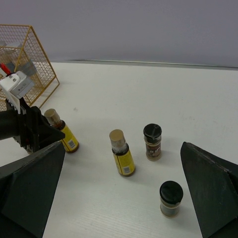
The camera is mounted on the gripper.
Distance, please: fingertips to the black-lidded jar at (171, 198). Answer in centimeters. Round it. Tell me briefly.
The black-lidded jar at (171, 198) lies roughly 23 cm from the fingertips.
